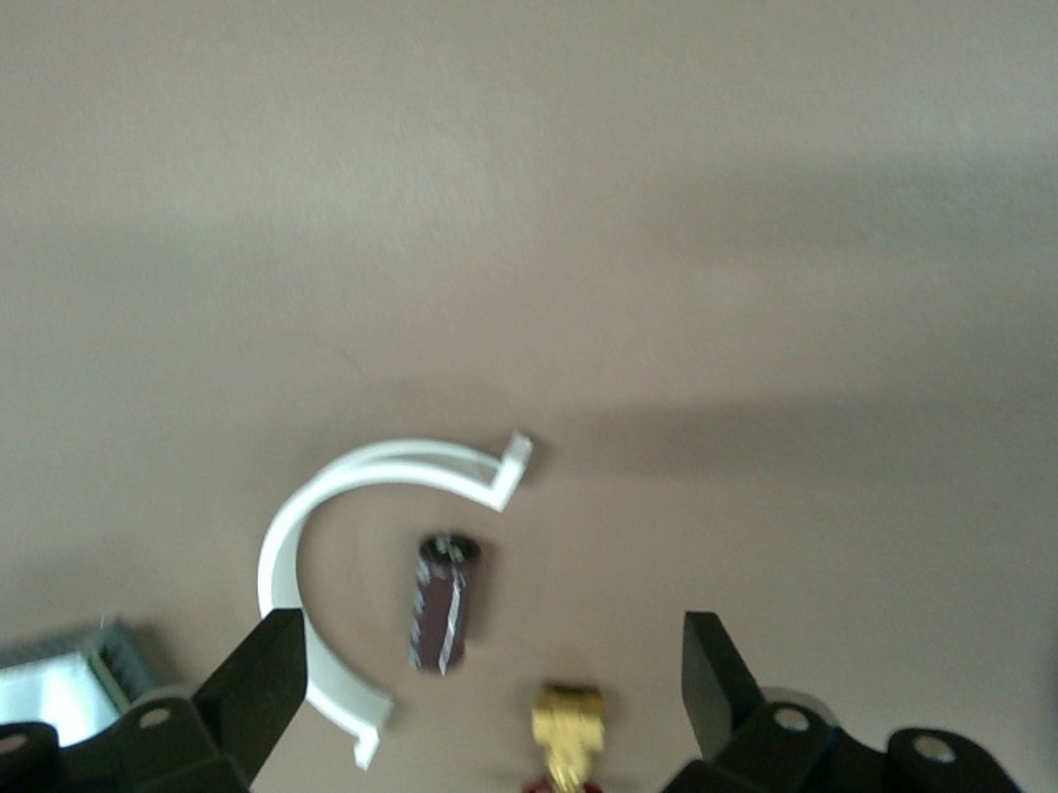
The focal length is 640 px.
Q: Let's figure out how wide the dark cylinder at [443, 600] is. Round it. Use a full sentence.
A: The real width of the dark cylinder at [443, 600] is roughly 1 inch.
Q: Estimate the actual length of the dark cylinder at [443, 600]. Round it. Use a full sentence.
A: Taking its longest dimension, the dark cylinder at [443, 600] measures about 3 inches.
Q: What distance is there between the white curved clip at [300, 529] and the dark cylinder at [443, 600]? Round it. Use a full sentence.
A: The real-world distance between the white curved clip at [300, 529] and the dark cylinder at [443, 600] is approximately 3 inches.
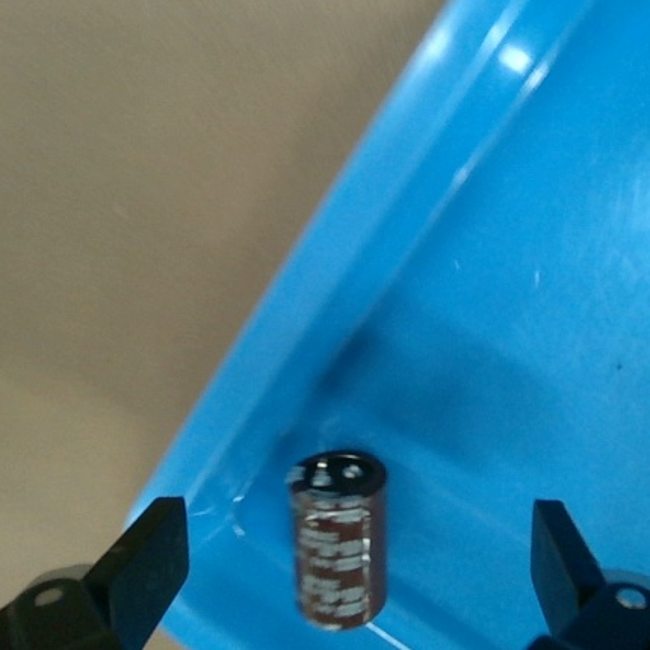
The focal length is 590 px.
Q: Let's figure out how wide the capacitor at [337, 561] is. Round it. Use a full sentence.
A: The real width of the capacitor at [337, 561] is roughly 1 inch.
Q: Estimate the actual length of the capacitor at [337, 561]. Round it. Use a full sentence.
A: Taking its longest dimension, the capacitor at [337, 561] measures about 2 inches.
